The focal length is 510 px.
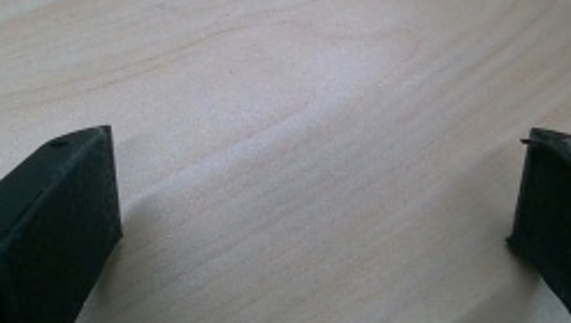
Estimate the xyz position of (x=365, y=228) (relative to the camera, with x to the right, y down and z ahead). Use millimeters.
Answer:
(16, 13, 103)

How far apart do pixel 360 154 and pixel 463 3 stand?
5.2 centimetres

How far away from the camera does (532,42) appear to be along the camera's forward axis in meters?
0.12

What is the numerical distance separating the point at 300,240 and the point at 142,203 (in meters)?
0.03

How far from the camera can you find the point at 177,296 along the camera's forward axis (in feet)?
0.32

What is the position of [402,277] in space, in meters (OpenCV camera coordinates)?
(0.023, 0.022, 0.099)

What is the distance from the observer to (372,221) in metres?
0.10

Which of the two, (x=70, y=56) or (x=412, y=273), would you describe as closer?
(x=412, y=273)

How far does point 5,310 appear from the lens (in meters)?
0.06

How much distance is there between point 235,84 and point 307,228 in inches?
1.50

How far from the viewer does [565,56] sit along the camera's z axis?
0.12 meters

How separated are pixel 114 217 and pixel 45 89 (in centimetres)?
4.0

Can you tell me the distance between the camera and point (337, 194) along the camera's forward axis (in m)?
0.11

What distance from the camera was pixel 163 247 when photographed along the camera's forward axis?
101 millimetres

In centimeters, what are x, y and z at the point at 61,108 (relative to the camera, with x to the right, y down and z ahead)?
(-5.1, -1.2, 11.4)

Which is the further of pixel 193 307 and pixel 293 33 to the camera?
pixel 293 33

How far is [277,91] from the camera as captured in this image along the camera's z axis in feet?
0.38

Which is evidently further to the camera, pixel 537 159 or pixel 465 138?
pixel 465 138

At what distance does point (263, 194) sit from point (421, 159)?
35 millimetres

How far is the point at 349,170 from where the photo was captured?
0.355ft

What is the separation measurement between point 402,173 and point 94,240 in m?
0.06
